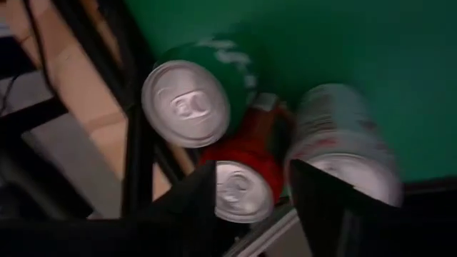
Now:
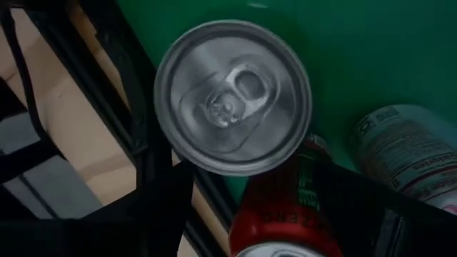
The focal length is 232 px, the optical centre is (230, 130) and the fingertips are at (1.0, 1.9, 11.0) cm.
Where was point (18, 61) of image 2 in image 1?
[32, 24]
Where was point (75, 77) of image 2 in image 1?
[79, 44]
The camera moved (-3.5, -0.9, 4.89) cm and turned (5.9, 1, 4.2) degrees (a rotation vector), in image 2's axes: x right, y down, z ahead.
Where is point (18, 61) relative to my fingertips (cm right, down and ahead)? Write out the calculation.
Match in image 1: (32, 24)
Lens distortion: small
Without the rotation = (32, 24) rotated by (-5.9, -1, -4.2) degrees = (26, 65)
Parallax in x = 26 − 18 = 8 px, too small to triangulate
Depth by eye ≈ 22.8 cm
Right of the camera ≈ -21.1 cm
Down from the camera ≈ -6.9 cm
Offset = (right, down, depth) − fingertips = (-21.1, -6.9, 22.8) − (1.0, 1.9, 11.0) = (-22.1, -8.8, 11.8) cm
Between the fingers? no
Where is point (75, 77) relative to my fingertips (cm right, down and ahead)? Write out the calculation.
Match in image 1: (79, 44)
Lens distortion: small
Without the rotation = (79, 44) rotated by (-5.9, -1, -4.2) degrees = (73, 80)
Parallax in y = 80 − 77 = 3 px, too small to triangulate
Depth by eye ≈ 21.9 cm
Right of the camera ≈ -14.8 cm
Down from the camera ≈ -5.1 cm
Offset = (right, down, depth) − fingertips = (-14.8, -5.1, 21.9) − (1.0, 1.9, 11.0) = (-15.8, -7.0, 10.9) cm
Between the fingers? no
